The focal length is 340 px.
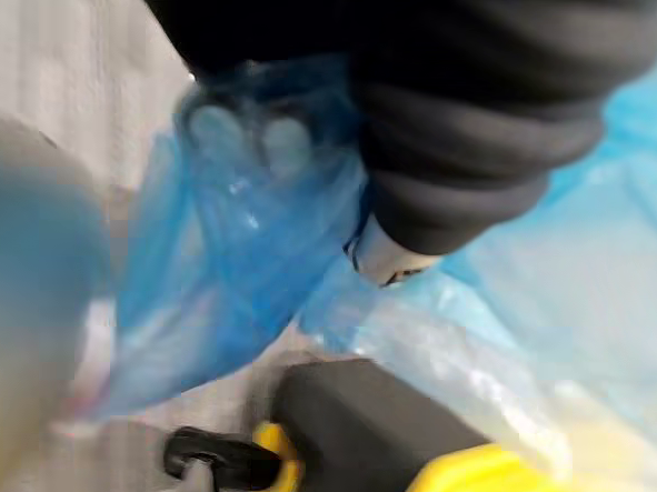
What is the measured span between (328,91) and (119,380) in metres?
0.141

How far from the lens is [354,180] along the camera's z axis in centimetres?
8.4

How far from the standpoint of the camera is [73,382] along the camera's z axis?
0.145 m

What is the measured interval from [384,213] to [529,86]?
3.5 cm

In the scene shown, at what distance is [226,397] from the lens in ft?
1.782

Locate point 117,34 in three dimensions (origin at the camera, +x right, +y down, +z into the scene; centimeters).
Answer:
(-31.3, -31.3, 50.5)

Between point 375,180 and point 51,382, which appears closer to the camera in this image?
point 375,180

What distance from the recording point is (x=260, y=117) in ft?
0.257

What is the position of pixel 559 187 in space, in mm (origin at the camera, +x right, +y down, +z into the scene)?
(128, -33, 185)

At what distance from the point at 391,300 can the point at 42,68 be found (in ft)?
1.967

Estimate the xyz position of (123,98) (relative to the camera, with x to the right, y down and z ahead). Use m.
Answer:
(-0.303, -0.220, 0.506)

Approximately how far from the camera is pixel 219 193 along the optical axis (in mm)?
95

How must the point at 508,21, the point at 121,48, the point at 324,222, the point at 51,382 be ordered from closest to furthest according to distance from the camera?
the point at 508,21
the point at 324,222
the point at 51,382
the point at 121,48

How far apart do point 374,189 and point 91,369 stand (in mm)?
149

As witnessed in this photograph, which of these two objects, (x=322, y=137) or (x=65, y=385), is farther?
(x=65, y=385)

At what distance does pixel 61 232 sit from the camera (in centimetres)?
14.1

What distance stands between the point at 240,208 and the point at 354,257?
3.4cm

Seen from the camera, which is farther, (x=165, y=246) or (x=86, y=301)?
(x=86, y=301)

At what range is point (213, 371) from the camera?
0.450 ft

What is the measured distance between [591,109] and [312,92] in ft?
0.164

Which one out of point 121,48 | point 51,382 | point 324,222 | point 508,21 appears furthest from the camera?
point 121,48

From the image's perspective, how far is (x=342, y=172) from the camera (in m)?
0.084

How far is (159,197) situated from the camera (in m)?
0.109
